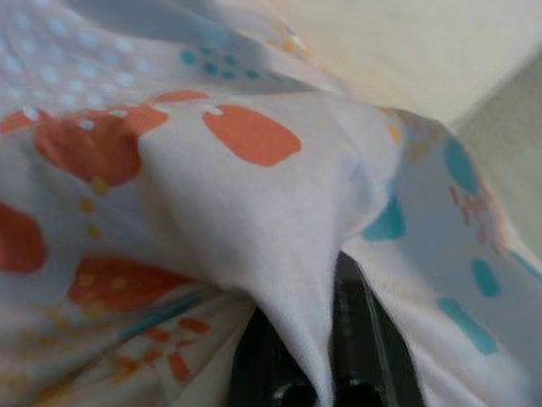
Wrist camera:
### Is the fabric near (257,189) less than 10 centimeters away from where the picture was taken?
yes

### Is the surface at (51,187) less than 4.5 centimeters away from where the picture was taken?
no

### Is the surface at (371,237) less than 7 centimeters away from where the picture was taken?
no

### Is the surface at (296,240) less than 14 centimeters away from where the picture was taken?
yes

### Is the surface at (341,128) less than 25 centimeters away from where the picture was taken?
yes

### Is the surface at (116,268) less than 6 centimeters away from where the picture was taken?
no

